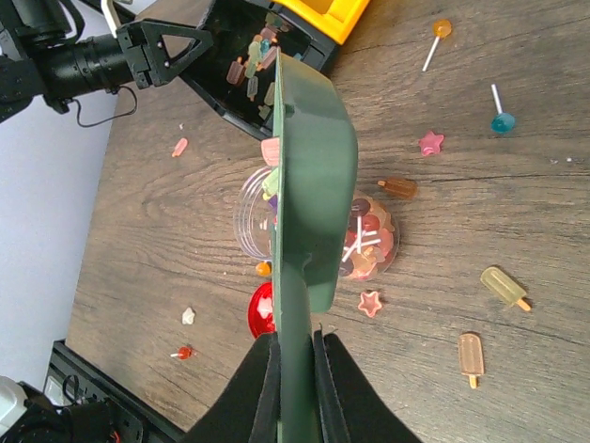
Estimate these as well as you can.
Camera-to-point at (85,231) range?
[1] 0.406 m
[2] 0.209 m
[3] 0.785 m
[3] 0.785 m
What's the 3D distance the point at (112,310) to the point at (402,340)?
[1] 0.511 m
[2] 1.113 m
[1] 0.511 m
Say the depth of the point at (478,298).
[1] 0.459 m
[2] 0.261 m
[2] 0.261 m
